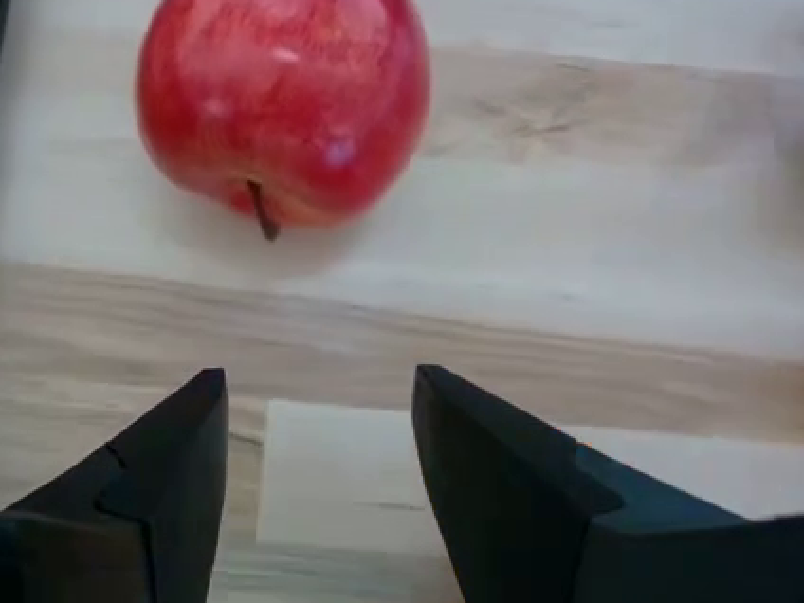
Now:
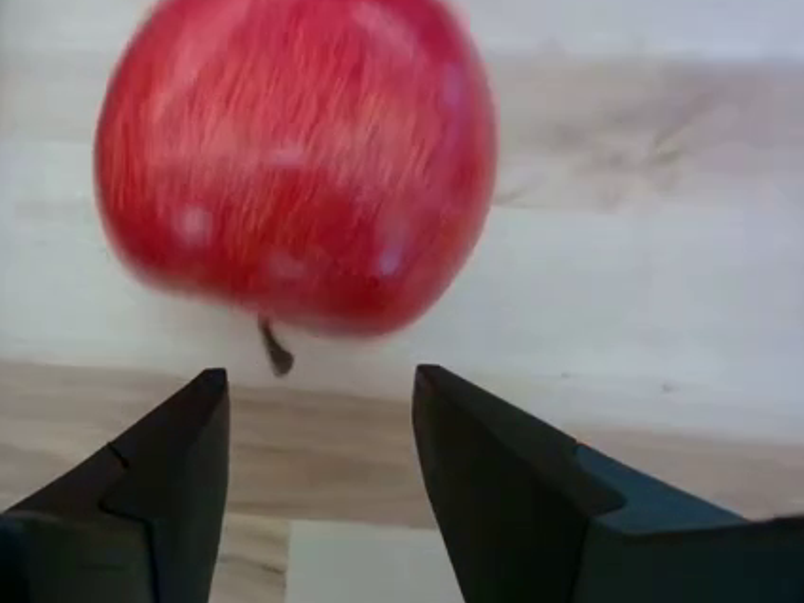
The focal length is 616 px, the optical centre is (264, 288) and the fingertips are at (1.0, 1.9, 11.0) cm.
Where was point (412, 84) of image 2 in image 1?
[372, 22]
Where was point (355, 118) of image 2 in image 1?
[332, 43]
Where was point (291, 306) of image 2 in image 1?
[281, 176]
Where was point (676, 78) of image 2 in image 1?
[567, 71]
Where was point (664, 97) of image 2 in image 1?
[559, 84]
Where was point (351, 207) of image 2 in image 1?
[328, 103]
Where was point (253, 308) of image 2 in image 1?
[253, 171]
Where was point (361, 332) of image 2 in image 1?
[331, 208]
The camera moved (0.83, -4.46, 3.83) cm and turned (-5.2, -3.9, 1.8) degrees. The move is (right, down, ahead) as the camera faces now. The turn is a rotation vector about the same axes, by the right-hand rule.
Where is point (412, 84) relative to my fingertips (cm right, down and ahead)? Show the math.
In image 1: (372, 22)
Lens distortion: small
With the camera's turn undone = (372, 22) rotated by (5.2, 3.9, -1.8) degrees = (412, -56)
Shift in y = -56 - 84 = -140 px
Pixels from centre = -56 - 288 = -344 px
Depth = (focal length * move down - pixels from centre * move ahead) / shift = (616 * (-4.46) - (-344) * 3.83) / (-140) = (-2747.36 - (-1317.52)) / (-140) = -1429.84 / (-140) = 10.2 cm
Right of the camera = (x - centre x) * depth / focal length = (412 - 264) * 10.2 / 616 = 2.5 cm
Down from the camera = (y - centre y) * depth / focal length = (84 - 288) * 10.2 / 616 = -3.4 cm
From the fingertips = (right, down, depth) - fingertips = (2.5, -3.4, 10.2) - (1.0, 1.9, 11.0) = (1.5, -5.3, -0.8) cm
Is that point where the fingertips would close? no
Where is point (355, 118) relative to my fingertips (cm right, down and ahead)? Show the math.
In image 1: (332, 43)
Lens distortion: small
With the camera's turn undone = (332, 43) rotated by (5.2, 3.9, -1.8) degrees = (370, -30)
Shift in y = -30 - 118 = -148 px
Pixels from centre = -30 - 288 = -318 px
Depth = (focal length * move down - pixels from centre * move ahead) / shift = (616 * (-4.46) - (-318) * 3.83) / (-148) = (-2747.36 - (-1217.94)) / (-148) = -1529.42 / (-148) = 10.3 cm
Right of the camera = (x - centre x) * depth / focal length = (355 - 264) * 10.3 / 616 = 1.5 cm
Down from the camera = (y - centre y) * depth / focal length = (118 - 288) * 10.3 / 616 = -2.8 cm
From the fingertips = (right, down, depth) - fingertips = (1.5, -2.8, 10.3) - (1.0, 1.9, 11.0) = (0.5, -4.7, -0.7) cm
Is that point where the fingertips would close? no
